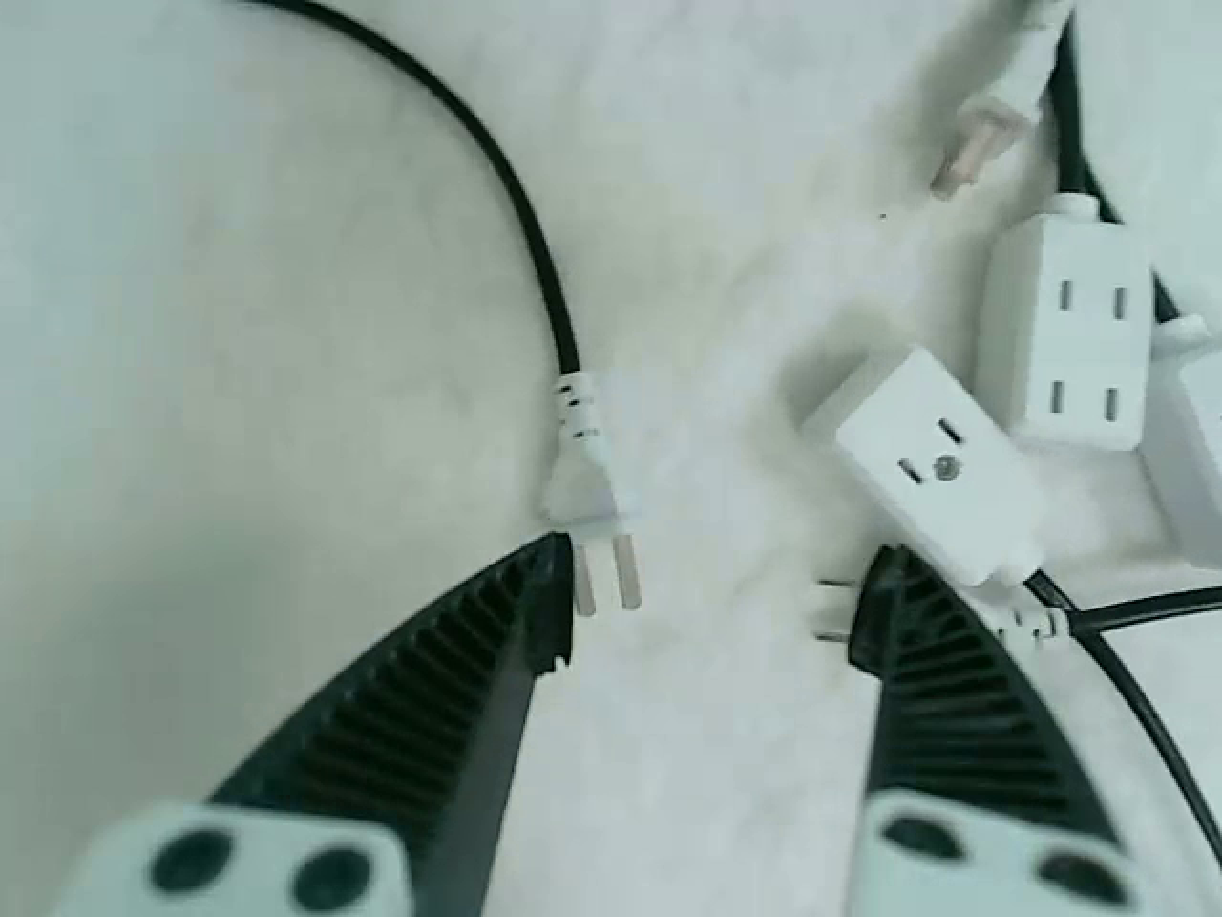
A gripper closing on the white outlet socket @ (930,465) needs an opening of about 1.1 inches.
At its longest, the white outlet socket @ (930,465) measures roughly 2.3 inches.
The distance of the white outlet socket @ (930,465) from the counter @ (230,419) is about 5.9 inches.
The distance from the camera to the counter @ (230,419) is 7.5 inches.
